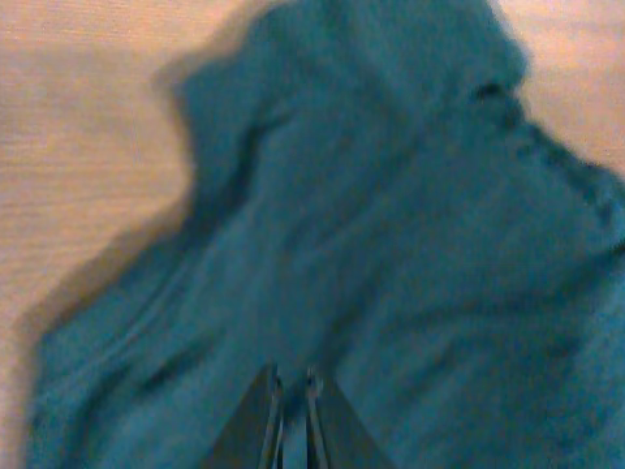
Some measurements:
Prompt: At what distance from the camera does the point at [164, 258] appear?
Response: about 20.2 centimeters

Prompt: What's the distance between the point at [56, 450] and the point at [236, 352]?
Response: about 8.5 centimeters

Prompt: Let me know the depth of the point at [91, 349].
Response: about 18.3 centimeters

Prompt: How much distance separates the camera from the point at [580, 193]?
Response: about 33.6 centimeters

